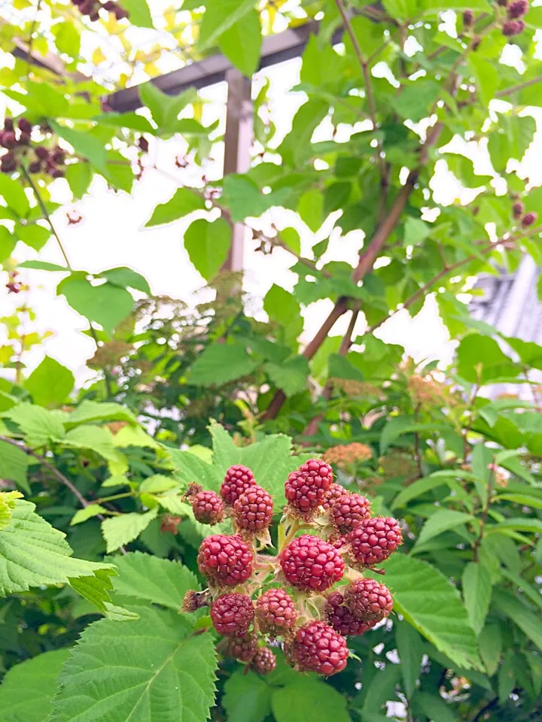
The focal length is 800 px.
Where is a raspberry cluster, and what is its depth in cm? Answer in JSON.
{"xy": [294, 570], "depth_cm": 22.3}
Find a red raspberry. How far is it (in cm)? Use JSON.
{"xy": [311, 563], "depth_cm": 22.1}
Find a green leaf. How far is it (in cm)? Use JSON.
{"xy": [432, 608], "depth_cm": 29.0}
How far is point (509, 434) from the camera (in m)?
0.42
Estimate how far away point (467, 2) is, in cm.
42.8
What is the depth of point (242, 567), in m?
0.23
